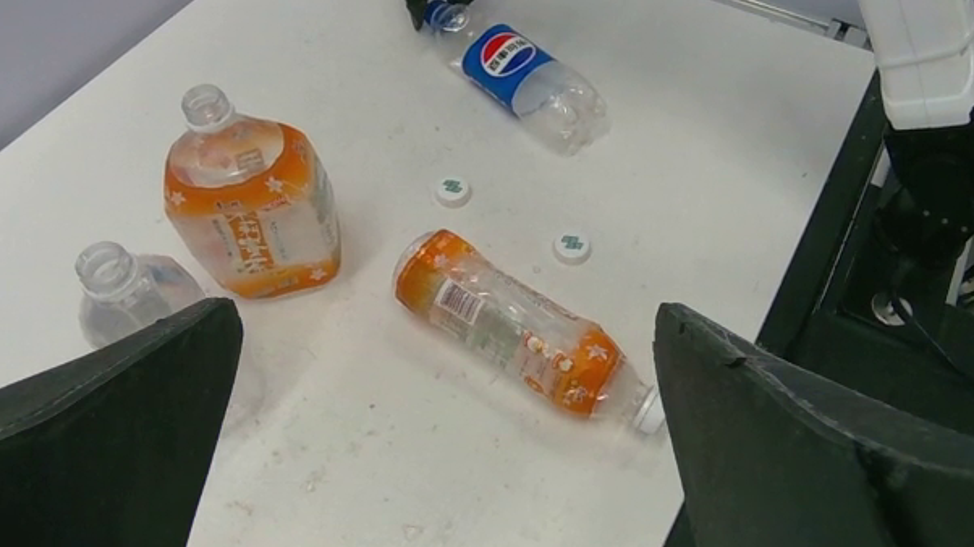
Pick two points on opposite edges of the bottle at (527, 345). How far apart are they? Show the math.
Actual size ≈ 6.0 cm
Endpoints: (509, 374), (555, 304)
Size in pixels = √((555 - 509)² + (374 - 304)²) = 84 px
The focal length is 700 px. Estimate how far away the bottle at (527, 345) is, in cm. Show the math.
Distance from the camera = focal length × actual size / size in pixels = 700 × 6.0 / 84 = 50.0 cm
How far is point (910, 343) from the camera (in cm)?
52.5
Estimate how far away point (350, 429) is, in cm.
51.2
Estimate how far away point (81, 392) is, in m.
0.092
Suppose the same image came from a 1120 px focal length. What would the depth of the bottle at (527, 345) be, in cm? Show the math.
Distance from the camera = focal length × actual size / size in pixels = 1120 × 6.0 / 84 = 80.0 cm
